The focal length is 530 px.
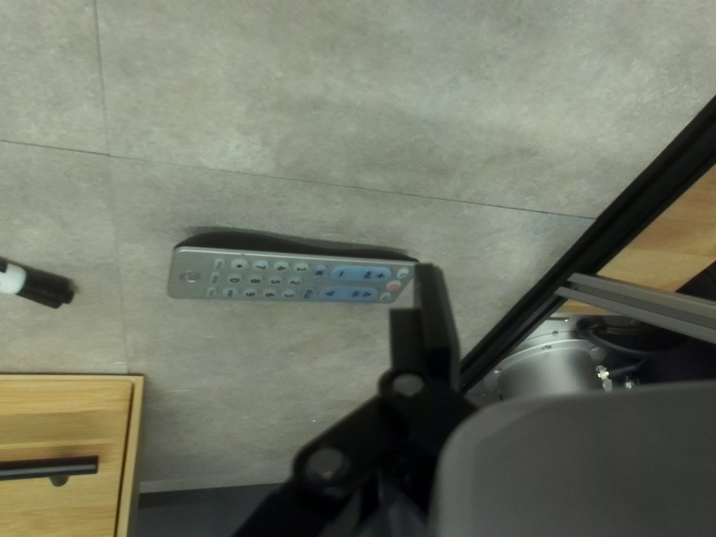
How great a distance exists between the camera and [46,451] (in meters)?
0.399

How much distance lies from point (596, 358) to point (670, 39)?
0.365 meters

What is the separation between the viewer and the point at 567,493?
0.226ft

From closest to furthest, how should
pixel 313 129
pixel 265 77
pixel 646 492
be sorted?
pixel 646 492 < pixel 265 77 < pixel 313 129

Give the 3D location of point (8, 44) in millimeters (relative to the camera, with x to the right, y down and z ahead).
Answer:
(-136, -87, 221)

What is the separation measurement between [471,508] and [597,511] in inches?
0.63

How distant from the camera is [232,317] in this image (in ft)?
1.330

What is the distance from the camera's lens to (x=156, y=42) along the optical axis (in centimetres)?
22.6

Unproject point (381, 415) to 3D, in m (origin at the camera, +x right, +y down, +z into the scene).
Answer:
(0.005, 0.030, 0.109)

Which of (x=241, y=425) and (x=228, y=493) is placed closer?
(x=241, y=425)

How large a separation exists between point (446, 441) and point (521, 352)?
1.478 feet

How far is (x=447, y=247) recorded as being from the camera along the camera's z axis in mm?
365

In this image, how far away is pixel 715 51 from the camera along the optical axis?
257mm

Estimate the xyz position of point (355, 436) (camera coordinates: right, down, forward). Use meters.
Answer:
(0.000, 0.033, 0.104)

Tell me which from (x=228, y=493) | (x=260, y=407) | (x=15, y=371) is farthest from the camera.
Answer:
(x=228, y=493)

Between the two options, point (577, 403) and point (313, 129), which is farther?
point (313, 129)

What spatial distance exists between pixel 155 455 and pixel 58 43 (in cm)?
52.0

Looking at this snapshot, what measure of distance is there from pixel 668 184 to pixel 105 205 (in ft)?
1.063

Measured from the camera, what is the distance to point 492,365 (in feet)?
1.702

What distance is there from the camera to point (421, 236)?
352 millimetres

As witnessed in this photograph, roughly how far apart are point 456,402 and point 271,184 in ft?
0.717

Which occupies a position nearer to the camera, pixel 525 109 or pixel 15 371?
pixel 525 109

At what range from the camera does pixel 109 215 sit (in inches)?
11.96
